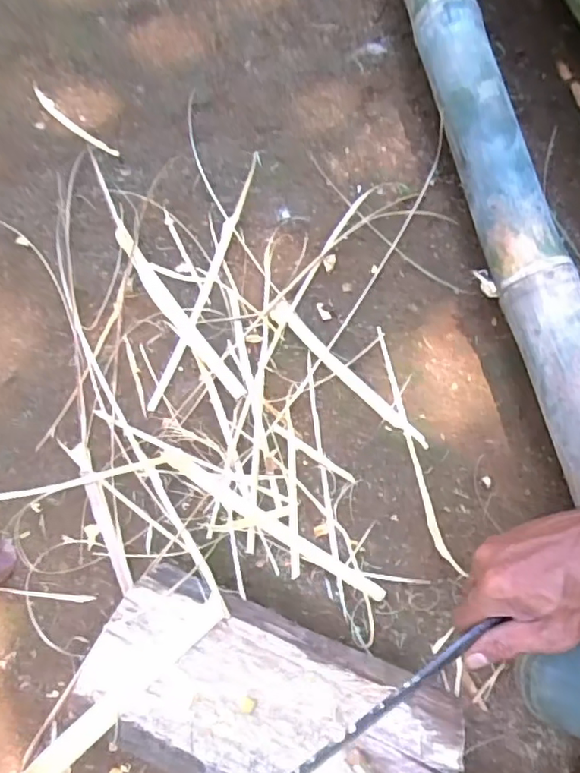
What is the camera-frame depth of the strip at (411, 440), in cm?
61.9
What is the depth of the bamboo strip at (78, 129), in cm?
80.9
